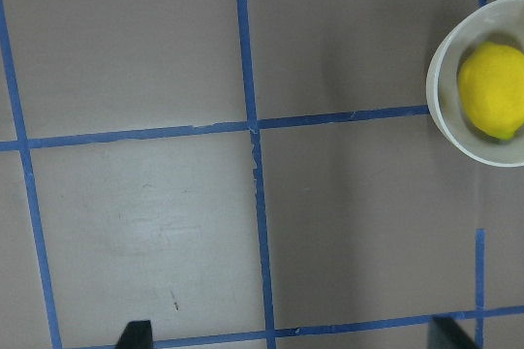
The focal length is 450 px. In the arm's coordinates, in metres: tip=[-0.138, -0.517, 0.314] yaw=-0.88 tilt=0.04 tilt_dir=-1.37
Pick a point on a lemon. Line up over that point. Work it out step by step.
Lemon: at (496, 77)
Spot straight below the gripper: (255, 180)
Error right in the picture ≈ 0.223 m
Error up in the picture ≈ 0.101 m
Picture right, in the arm's axes = (cos(yaw), sin(yaw)) = (cos(-0.88), sin(-0.88)) = (0.637, -0.771)
Picture up, in the arm's axes = (-sin(yaw), cos(yaw)) = (0.771, 0.637)
Move = error right · picture right + error up · picture up = 0.223 · (0.637, -0.771) + 0.101 · (0.771, 0.637) = (0.220, -0.108) m
New position = tip + move = (-0.138, -0.517) + (0.220, -0.108) = (0.082, -0.625) m
Distance to move = √(0.220² + (-0.108)²) = 0.245 m
Lined up to begin with (within 0.02 m)? 0.245 ≥ 0.02, so no
